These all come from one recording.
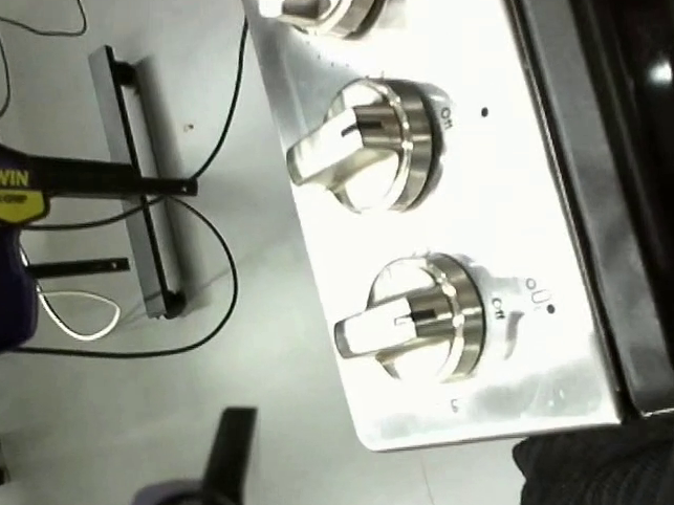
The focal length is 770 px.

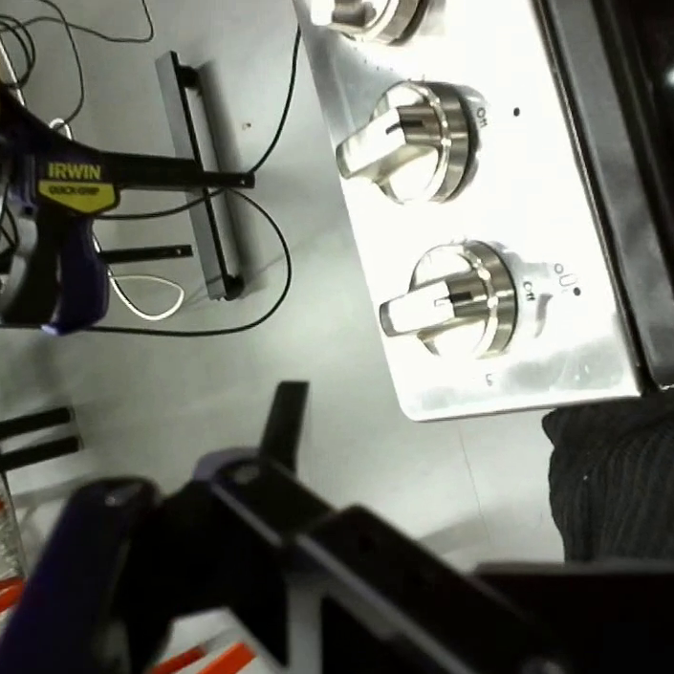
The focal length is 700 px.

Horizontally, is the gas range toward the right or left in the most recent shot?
right
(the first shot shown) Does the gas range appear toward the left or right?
right
